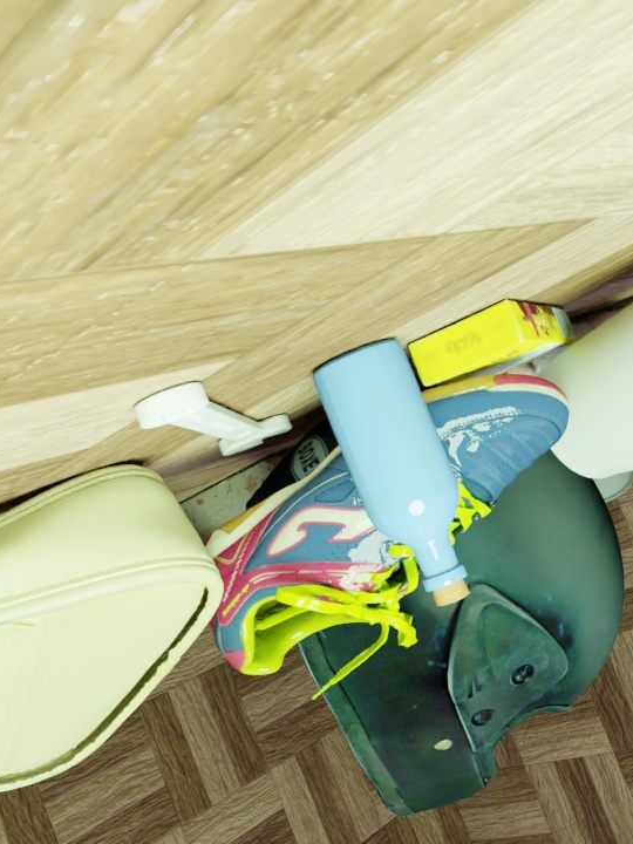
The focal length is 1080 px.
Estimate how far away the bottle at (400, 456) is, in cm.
53.2
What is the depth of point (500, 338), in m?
0.617
